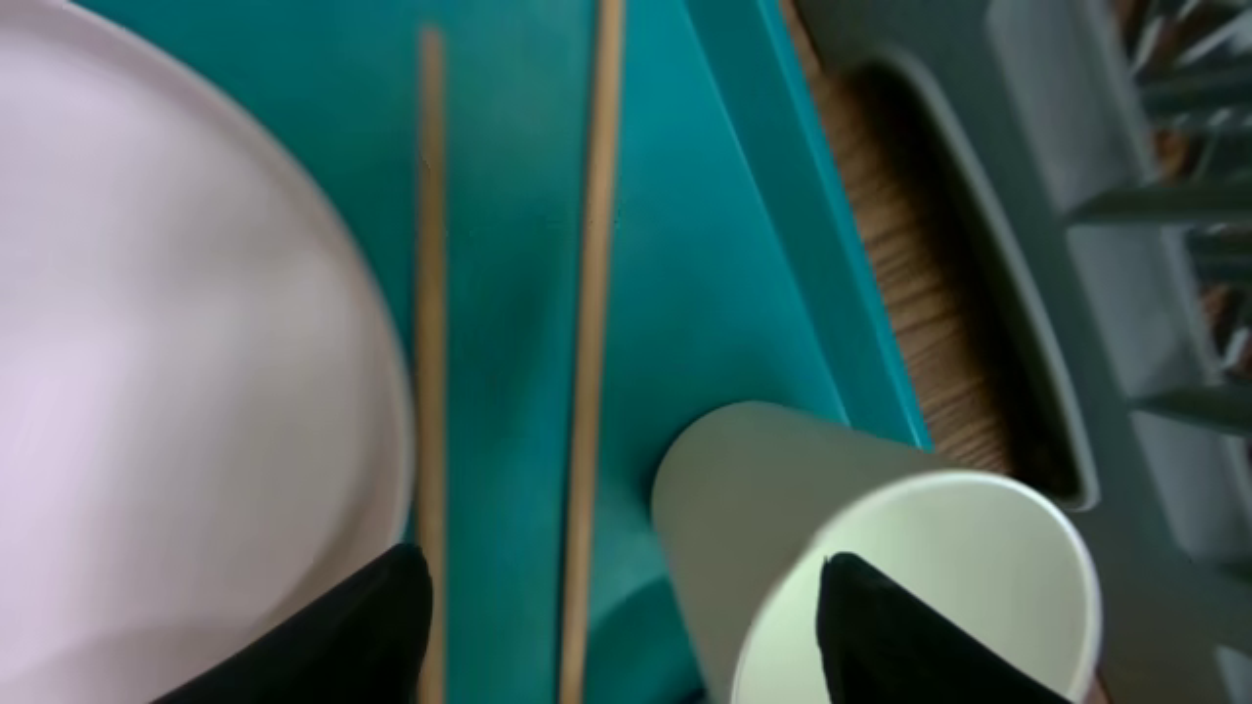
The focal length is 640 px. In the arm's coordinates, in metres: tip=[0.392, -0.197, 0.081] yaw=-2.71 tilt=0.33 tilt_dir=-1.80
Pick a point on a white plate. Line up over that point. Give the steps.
White plate: at (206, 442)
Spot straight below the gripper: (561, 415)
Gap right in the image ≈ -0.089 m
Gap up in the image ≈ -0.002 m
Image right, in the arm's axes = (cos(yaw), sin(yaw)) = (cos(-2.71), sin(-2.71)) = (-0.908, -0.418)
Image up, in the arm's axes = (-sin(yaw), cos(yaw)) = (0.418, -0.908)
Move = gap right × image right + gap up × image up = -0.089 × (-0.908, -0.418) + (-0.002) × (0.418, -0.908) = (0.080, 0.039) m
New position = tip + move = (0.392, -0.197) + (0.080, 0.039) = (0.472, -0.158) m
Length of the move = √(0.080² + 0.039²) = 0.089 m
Lined up before moving (within 0.02 m)? 0.089 ≥ 0.02, so no
